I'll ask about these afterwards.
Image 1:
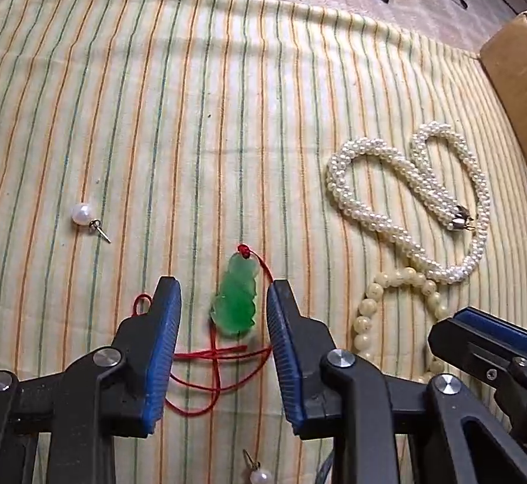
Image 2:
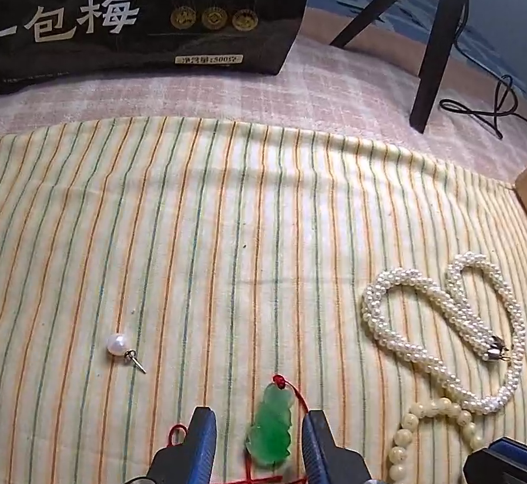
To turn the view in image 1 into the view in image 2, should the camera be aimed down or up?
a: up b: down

a

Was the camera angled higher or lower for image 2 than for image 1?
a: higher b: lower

a

